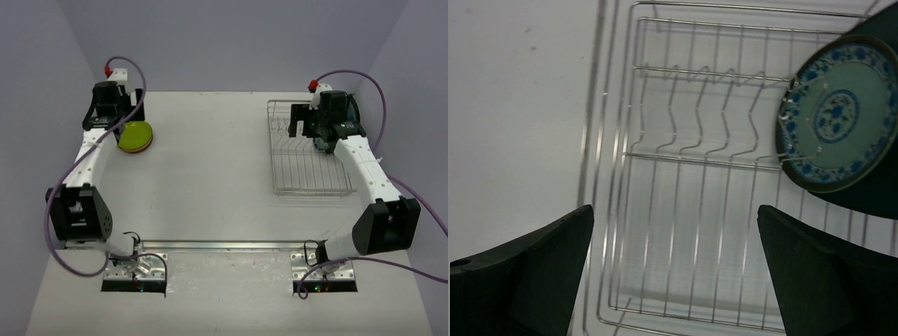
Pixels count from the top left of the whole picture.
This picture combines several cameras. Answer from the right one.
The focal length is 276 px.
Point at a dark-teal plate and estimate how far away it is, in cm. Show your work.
Pixel: (838, 115)
Endpoints: (836, 40), (836, 191)
Span in the image = 191 - 40 = 151 px
True span ≈ 14.8 cm
Distance from the camera = focal length * true span / span in the image = 276 * 14.8 / 151 = 27.1 cm
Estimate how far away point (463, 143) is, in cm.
37.6
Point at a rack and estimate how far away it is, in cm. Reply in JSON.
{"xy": [682, 210], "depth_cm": 35.4}
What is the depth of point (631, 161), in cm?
36.0
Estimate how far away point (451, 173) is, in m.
0.38
